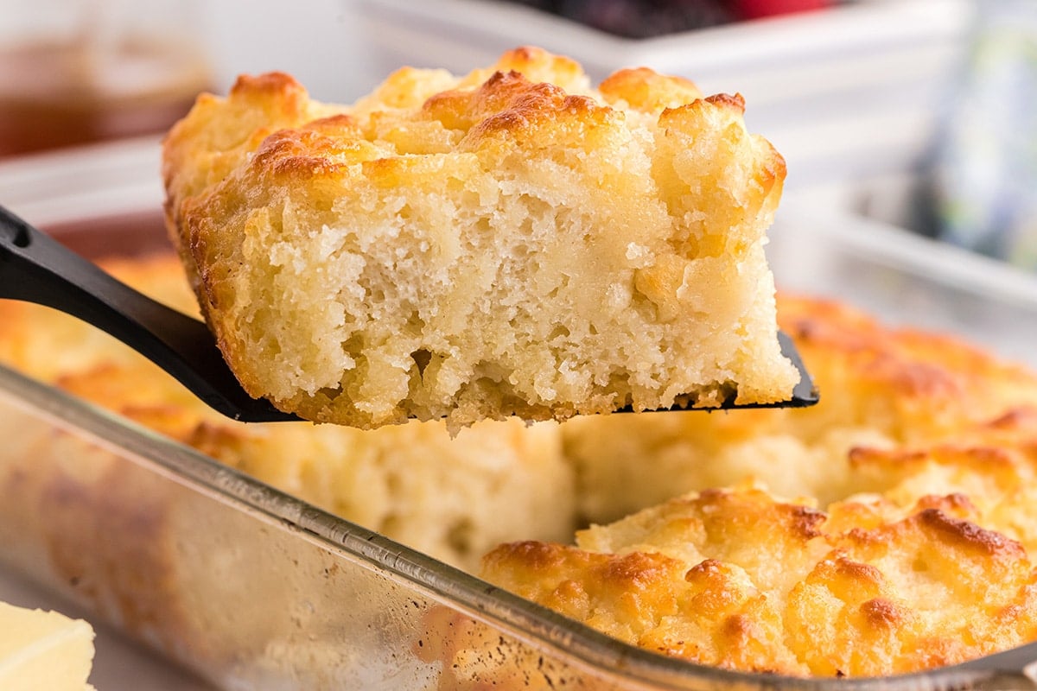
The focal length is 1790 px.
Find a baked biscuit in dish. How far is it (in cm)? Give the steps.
Position in the image: (480, 244)
Endpoints: (169, 224), (766, 265)
Span in the image = √((766 - 169)² + (265 - 224)²) = 598 px
Actual span ≈ 7.5 cm
Distance = focal length · actual span / span in the image = 1790 · 7.5 / 598 = 22.4 cm
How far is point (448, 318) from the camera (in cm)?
22.4
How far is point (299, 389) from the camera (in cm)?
22.5
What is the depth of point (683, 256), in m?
0.226
